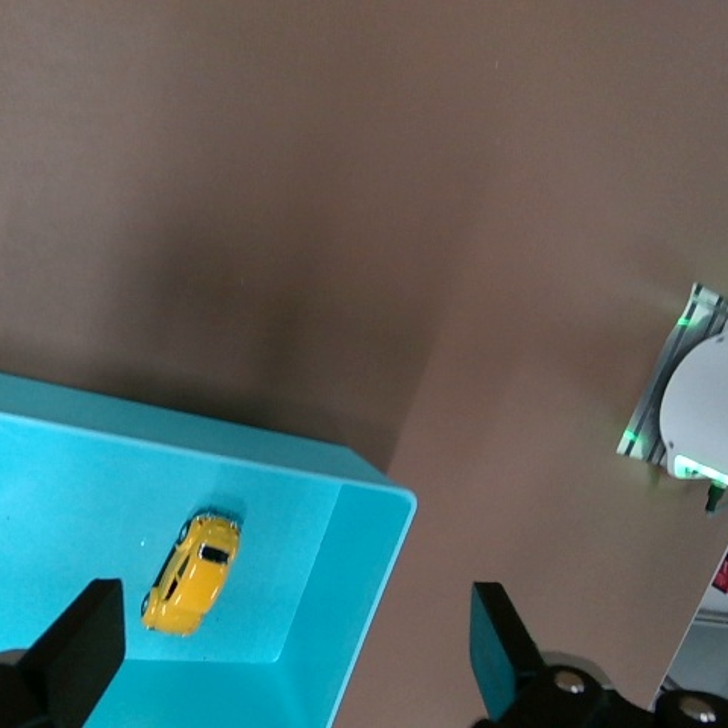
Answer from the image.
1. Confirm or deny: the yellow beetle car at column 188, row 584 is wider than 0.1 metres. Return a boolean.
false
